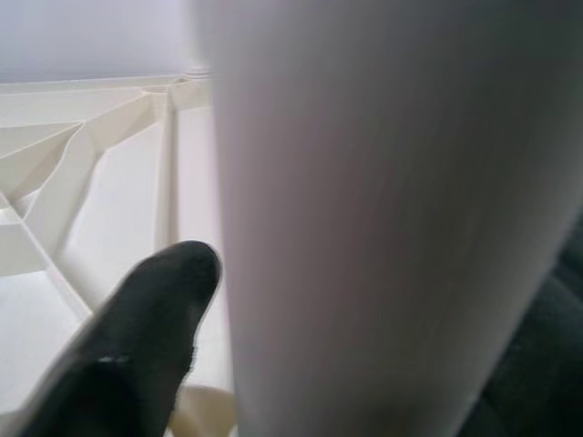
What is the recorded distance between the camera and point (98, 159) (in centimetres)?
30.7

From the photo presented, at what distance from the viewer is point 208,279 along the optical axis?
0.082 meters

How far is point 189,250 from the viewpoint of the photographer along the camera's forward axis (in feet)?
0.285

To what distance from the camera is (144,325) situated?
0.061 meters

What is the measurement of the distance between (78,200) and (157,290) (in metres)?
0.220

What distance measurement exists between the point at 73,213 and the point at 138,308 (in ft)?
0.686

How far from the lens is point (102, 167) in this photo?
29.4 cm

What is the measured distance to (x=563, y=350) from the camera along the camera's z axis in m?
0.062

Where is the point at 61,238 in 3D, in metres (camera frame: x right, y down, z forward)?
(-0.133, 0.013, 0.211)

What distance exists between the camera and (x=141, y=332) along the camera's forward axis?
59mm

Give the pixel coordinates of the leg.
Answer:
(391, 209)

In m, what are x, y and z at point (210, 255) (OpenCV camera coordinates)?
(-0.020, 0.010, 0.091)

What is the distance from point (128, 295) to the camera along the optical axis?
0.065 metres
